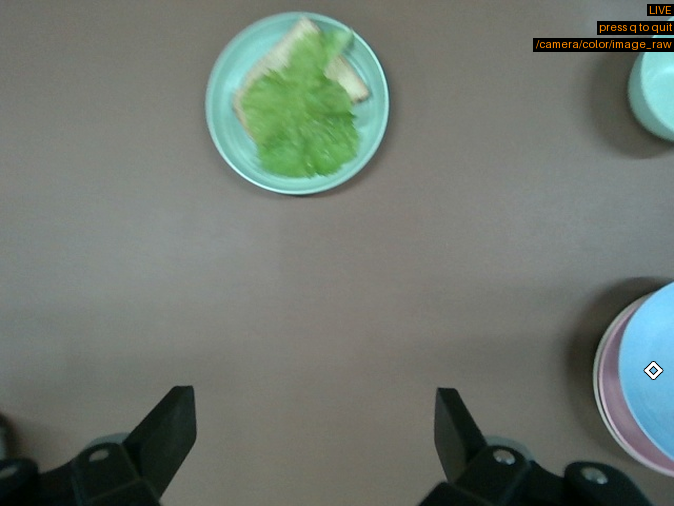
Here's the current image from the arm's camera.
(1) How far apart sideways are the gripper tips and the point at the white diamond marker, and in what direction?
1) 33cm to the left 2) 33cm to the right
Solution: 2
